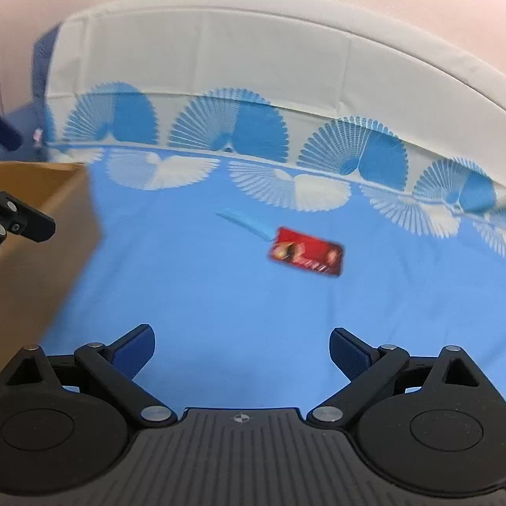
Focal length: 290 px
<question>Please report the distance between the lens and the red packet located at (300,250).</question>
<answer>Maybe 45.1 cm.</answer>
